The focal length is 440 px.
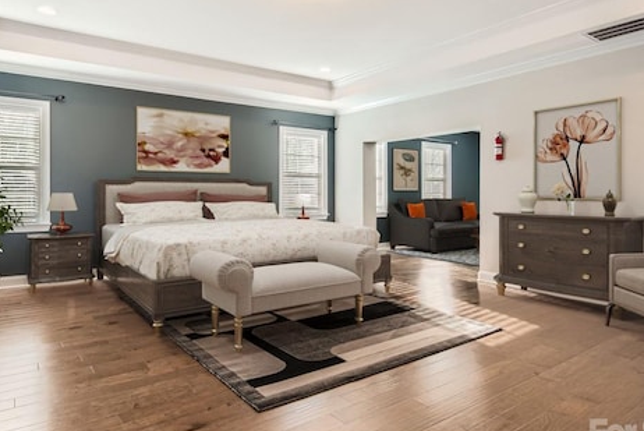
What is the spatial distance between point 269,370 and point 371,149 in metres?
5.27

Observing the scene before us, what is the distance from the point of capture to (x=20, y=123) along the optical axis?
15.9ft

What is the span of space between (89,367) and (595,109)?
5.02m

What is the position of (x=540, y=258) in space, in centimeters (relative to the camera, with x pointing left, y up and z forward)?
(-213, -42, 454)

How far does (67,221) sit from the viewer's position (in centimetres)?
518

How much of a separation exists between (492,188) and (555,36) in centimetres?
188

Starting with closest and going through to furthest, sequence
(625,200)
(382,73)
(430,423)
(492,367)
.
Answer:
(430,423)
(492,367)
(625,200)
(382,73)

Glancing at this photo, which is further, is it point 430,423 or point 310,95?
point 310,95

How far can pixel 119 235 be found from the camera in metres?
4.49

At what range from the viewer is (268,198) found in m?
6.76

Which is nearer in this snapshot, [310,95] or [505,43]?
[505,43]

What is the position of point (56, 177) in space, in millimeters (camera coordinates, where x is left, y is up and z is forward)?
(3225, 458, 5087)

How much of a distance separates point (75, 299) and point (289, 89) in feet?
12.7

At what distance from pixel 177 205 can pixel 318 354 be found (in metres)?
3.19

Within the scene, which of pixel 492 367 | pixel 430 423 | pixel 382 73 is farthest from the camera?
pixel 382 73

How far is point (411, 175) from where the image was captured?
9133 millimetres

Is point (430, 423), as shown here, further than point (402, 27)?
No

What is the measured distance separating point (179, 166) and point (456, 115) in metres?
3.81

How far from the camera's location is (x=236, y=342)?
307 centimetres

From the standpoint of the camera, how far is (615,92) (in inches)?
176

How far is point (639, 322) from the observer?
393cm

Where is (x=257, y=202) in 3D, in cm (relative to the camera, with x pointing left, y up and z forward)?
(93, 18, 615)

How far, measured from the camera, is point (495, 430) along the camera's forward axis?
214 cm
